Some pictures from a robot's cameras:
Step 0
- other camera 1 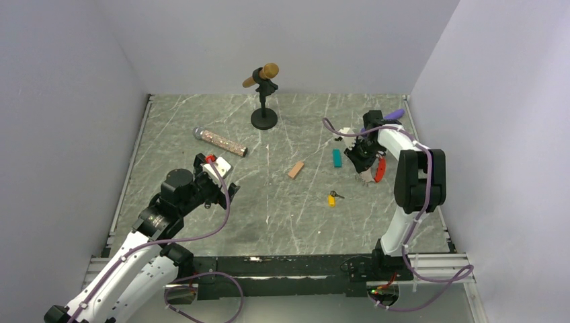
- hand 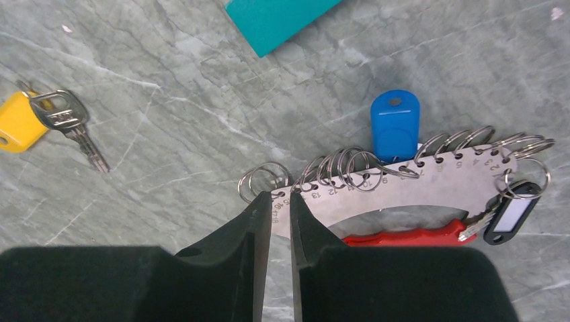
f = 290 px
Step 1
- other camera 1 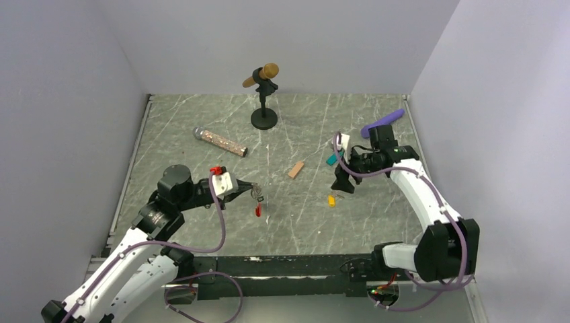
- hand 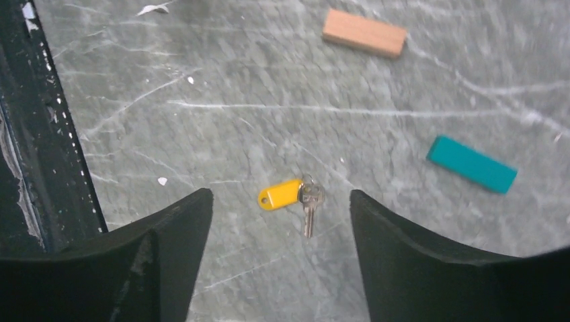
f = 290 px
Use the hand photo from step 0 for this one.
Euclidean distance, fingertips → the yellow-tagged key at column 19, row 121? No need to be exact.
15 centimeters
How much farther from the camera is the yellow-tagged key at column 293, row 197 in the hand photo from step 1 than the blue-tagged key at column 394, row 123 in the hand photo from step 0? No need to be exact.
15 centimeters
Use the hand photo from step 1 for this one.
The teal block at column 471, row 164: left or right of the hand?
Right
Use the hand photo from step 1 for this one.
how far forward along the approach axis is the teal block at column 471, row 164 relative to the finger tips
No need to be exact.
9 centimeters
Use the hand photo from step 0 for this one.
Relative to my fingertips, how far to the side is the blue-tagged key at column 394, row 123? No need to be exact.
6 centimeters right
